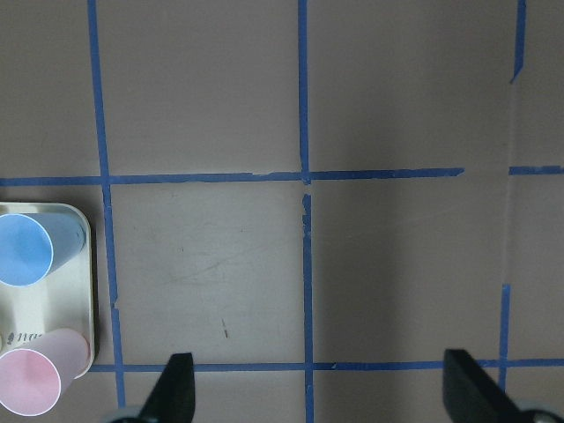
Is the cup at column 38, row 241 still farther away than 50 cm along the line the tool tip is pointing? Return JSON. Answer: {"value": false}
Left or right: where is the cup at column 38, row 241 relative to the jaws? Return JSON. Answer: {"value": "left"}
